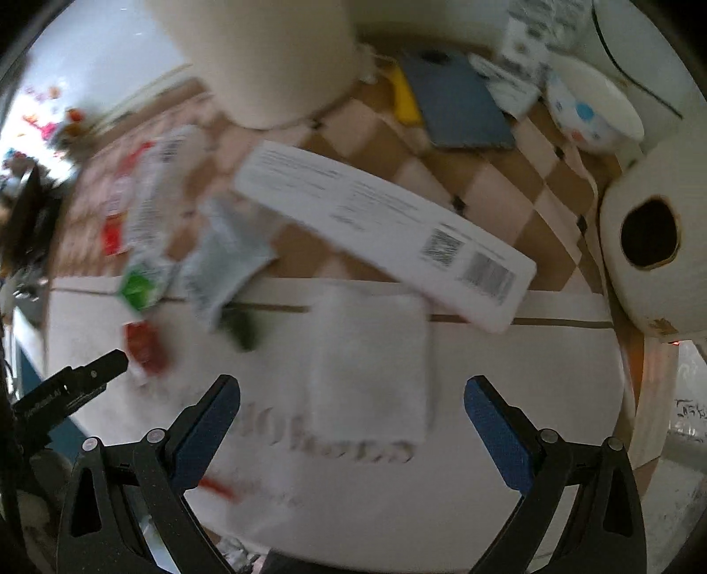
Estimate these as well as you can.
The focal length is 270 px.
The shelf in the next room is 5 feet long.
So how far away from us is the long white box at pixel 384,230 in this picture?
16.4 centimeters

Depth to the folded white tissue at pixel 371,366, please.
16.8 centimeters

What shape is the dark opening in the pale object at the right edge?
A rounded oval

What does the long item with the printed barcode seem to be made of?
Cardboard or stiff paper

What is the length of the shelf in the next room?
The shelf in the next room is 5 feet long.

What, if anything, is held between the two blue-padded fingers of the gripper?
The gripper isn't holding anything.

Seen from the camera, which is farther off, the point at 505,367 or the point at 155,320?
the point at 155,320

